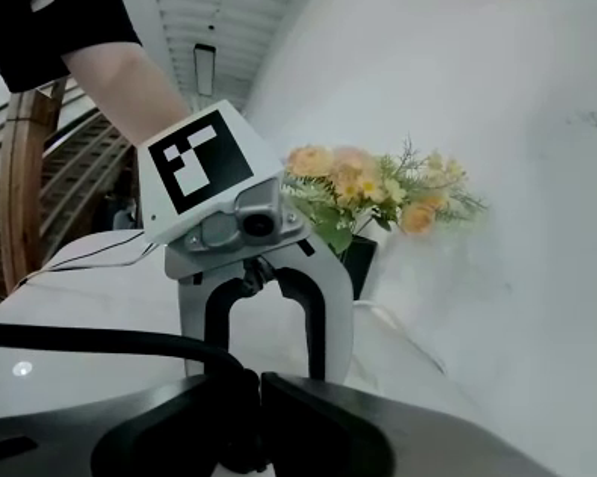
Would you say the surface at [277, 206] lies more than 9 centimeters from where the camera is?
yes

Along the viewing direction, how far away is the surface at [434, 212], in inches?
The depth is 9.8 inches.

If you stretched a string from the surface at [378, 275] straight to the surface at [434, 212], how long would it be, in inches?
The distance is about 7.6 inches.

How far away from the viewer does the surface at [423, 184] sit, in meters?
The surface at [423, 184] sits about 0.240 meters away.

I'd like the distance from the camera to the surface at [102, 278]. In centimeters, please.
Looks like 30.7 centimeters.

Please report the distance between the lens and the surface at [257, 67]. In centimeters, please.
The surface at [257, 67] sits about 211.8 centimeters away.

